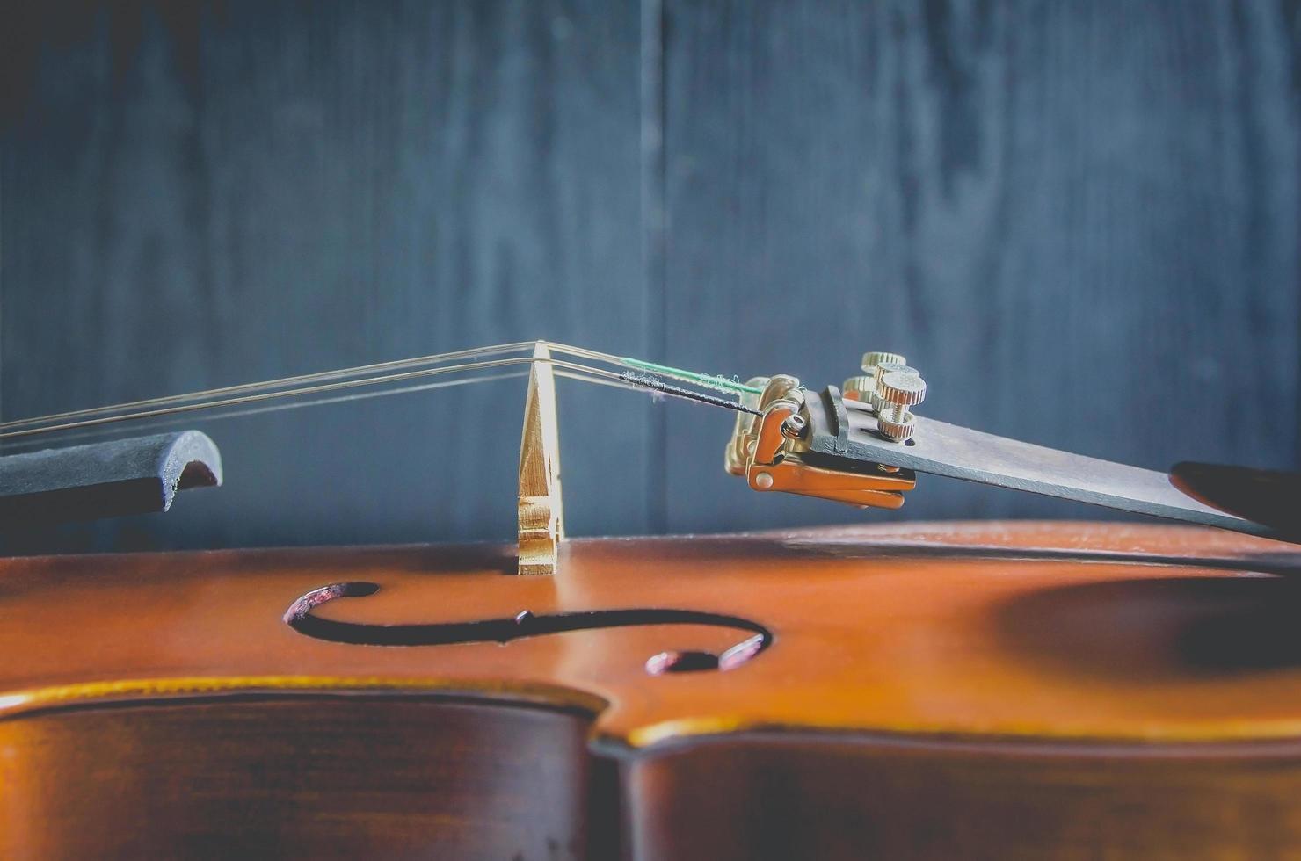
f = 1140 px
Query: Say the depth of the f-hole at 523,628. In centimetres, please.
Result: 15.2 cm.
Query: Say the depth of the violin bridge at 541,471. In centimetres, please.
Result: 17.5 cm.
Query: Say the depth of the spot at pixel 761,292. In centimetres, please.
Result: 21.9 cm.
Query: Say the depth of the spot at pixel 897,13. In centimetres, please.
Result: 21.8 cm.
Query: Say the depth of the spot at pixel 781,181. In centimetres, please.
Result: 21.8 cm.
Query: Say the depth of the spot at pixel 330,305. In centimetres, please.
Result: 21.6 cm.
